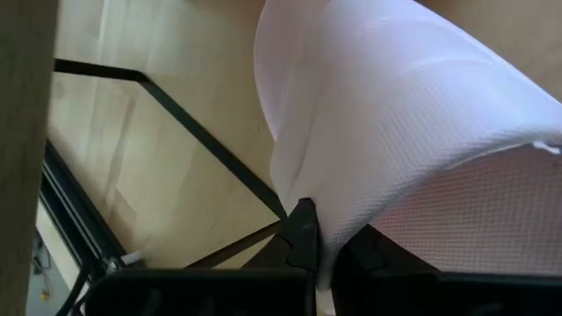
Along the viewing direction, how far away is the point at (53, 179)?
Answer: ~381 millimeters.
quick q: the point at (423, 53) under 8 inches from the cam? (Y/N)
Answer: Y.
